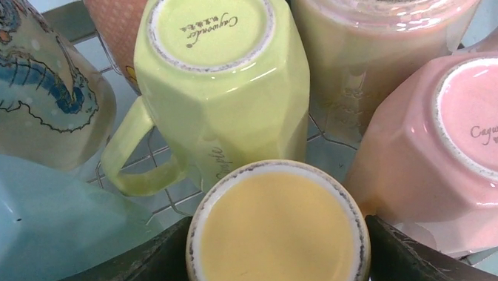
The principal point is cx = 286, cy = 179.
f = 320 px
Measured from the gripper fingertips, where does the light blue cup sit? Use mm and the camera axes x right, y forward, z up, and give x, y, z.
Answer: (-78, -41, 2)
